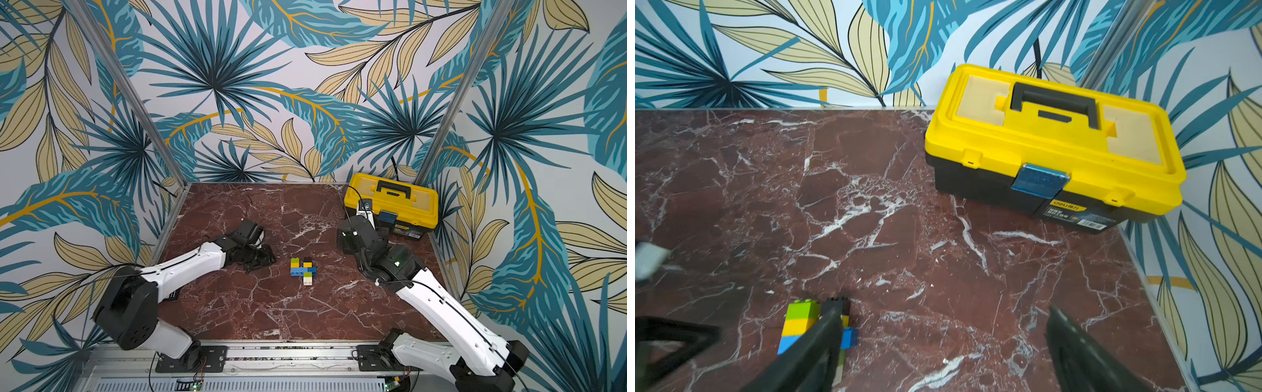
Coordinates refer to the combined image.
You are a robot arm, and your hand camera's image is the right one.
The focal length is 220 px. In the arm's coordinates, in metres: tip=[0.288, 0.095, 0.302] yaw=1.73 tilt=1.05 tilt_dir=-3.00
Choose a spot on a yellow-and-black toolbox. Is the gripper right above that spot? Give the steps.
Yellow-and-black toolbox: pixel (1052, 149)
Spot straight below the gripper: (936, 340)
Gap right in the picture ≈ 0.148 m
Gap up in the picture ≈ 0.200 m
Picture right, in the arm's axes = (cos(yaw), sin(yaw)) = (cos(1.73), sin(1.73)) = (-0.159, 0.987)
Picture up, in the arm's axes = (-sin(yaw), cos(yaw)) = (-0.987, -0.159)
Move = gap right · picture right + gap up · picture up = 0.148 · (-0.159, 0.987) + 0.200 · (-0.987, -0.159) = (-0.221, 0.114) m
New position = tip + move = (0.288, 0.095) + (-0.221, 0.114) = (0.067, 0.209) m
Length of the move = √((-0.221)² + 0.114²) = 0.249 m
Lined up (within 0.02 m)? 0.249 ≥ 0.02, so no
